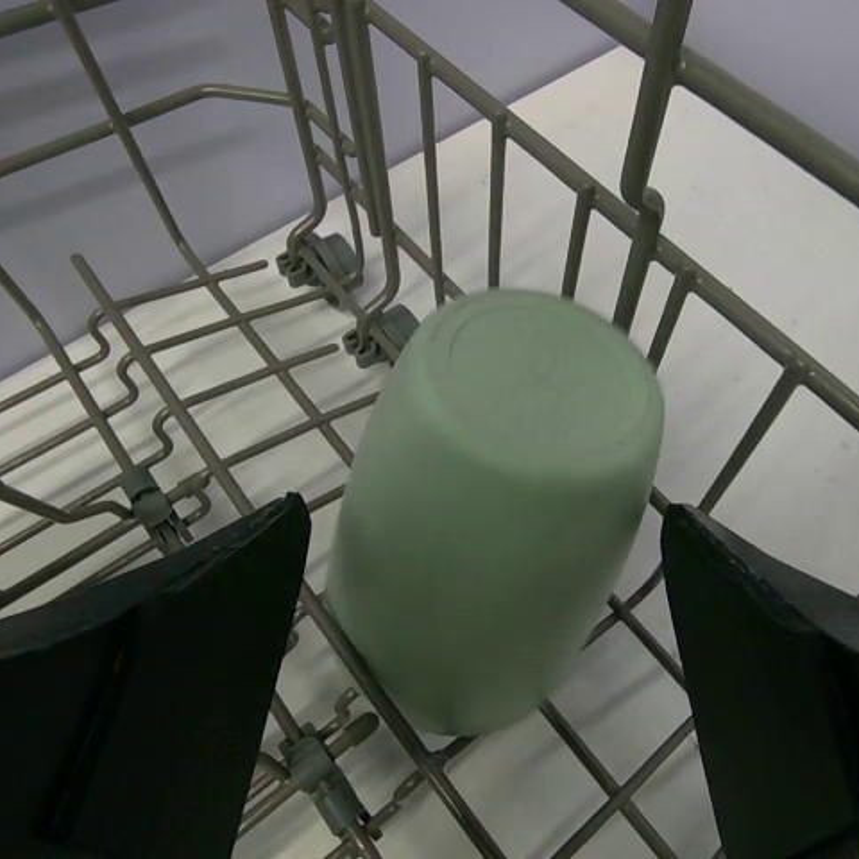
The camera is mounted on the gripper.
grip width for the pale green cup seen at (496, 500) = 62 millimetres
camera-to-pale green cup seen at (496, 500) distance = 129 millimetres
